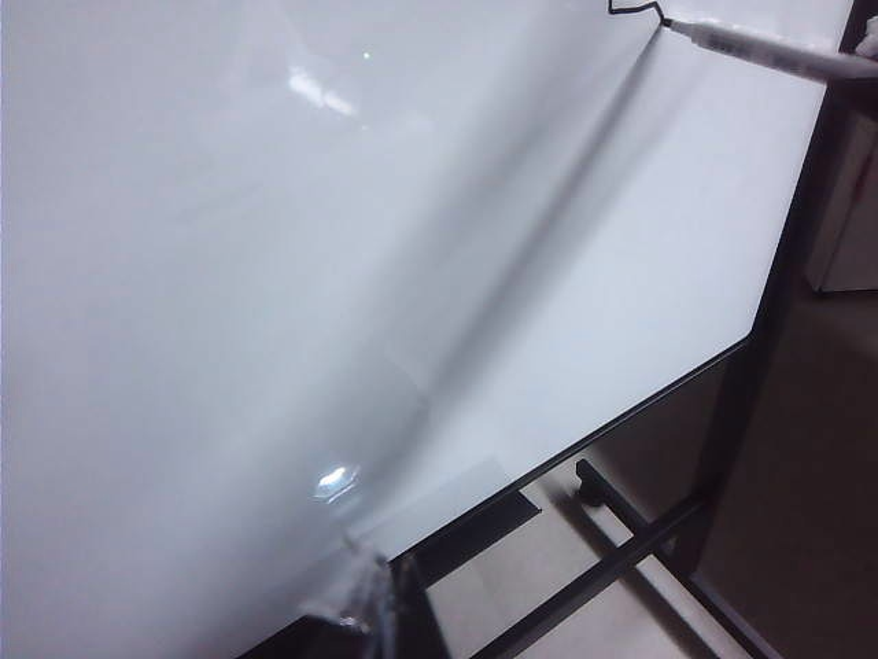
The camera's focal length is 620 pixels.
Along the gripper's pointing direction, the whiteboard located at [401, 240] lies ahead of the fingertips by 10.4in.
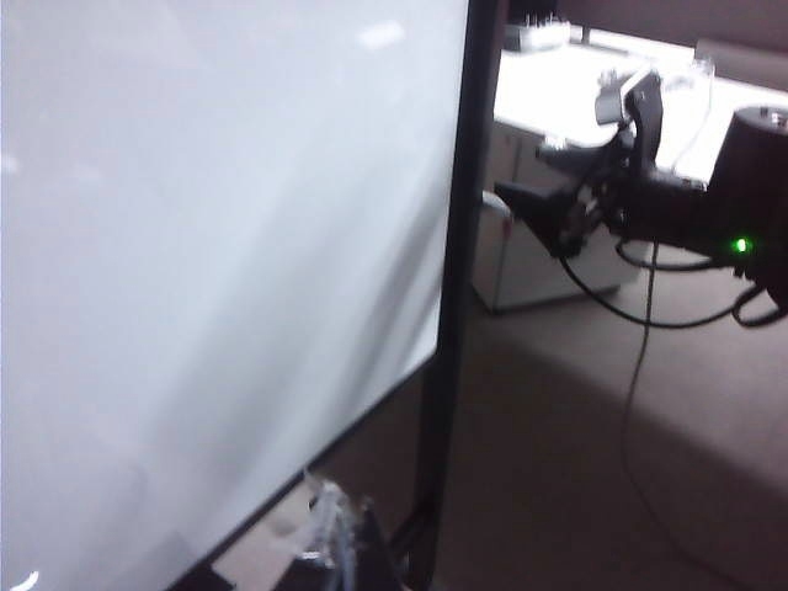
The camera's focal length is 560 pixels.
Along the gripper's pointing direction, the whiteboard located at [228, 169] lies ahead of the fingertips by 9.5in.
